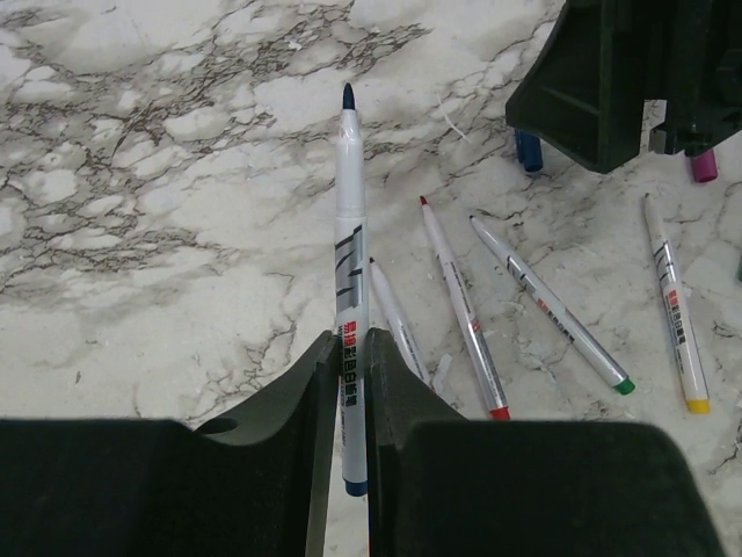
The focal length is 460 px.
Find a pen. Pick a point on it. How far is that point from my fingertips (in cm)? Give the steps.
Where the fingertips would meet: at (353, 341), depth ~ 14.9 cm
Pen: at (594, 353), depth ~ 24.7 cm
Forward = object depth - fingertip depth = 24.7 - 14.9 = 9.8 cm
Right of the fingertips ~ 12.7 cm
Down from the fingertips ~ 1.9 cm
Straight-line distance = sqrt(forward**2 + right**2 + down**2) = sqrt(9.8**2 + 12.7**2 + 1.9**2) = 16.2 cm
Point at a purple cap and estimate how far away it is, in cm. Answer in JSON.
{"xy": [707, 168], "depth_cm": 27.6}
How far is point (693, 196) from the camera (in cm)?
28.1
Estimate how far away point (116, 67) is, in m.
0.292
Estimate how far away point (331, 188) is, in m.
0.275
